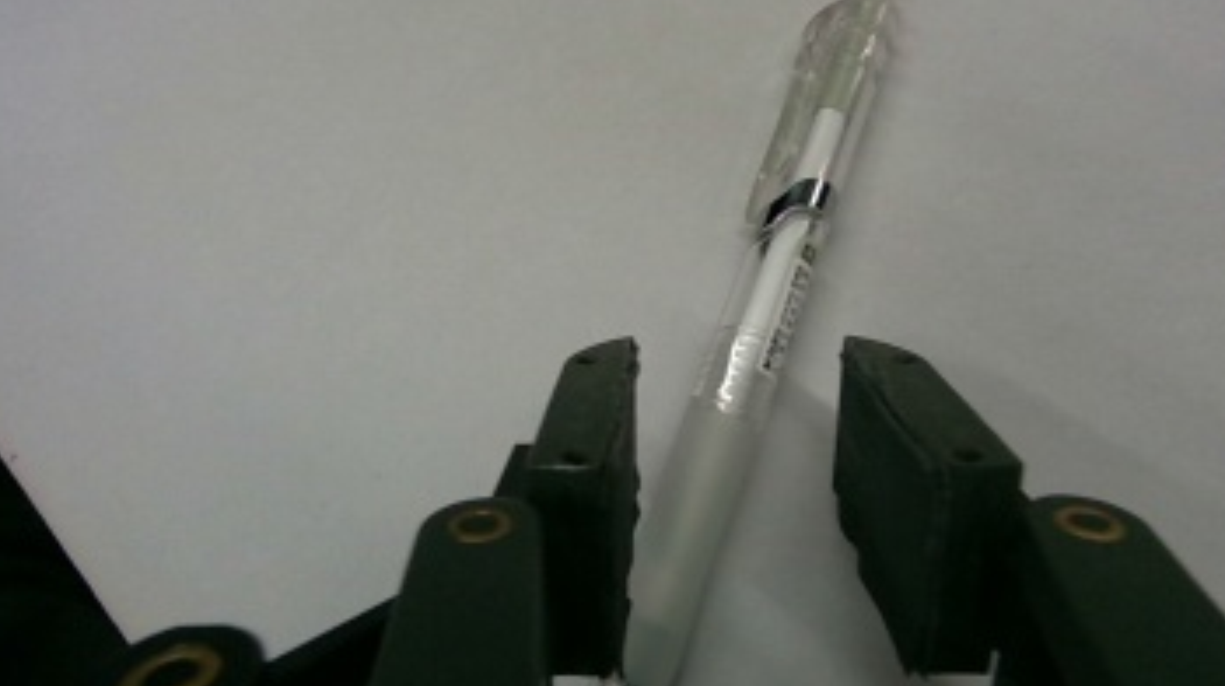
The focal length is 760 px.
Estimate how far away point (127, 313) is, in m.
0.145
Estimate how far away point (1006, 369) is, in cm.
11.8
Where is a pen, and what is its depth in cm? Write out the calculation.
Position in the image: (684, 530)
Opposite edges: (707, 357), (774, 380)
Size in pixels = sqrt((774 - 707)^2 + (380 - 357)^2) = 71 px
True size ≈ 1.1 cm
Depth = focal length * true size / size in pixels = 760 * 1.1 / 71 = 11.8 cm
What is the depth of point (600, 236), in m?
0.138
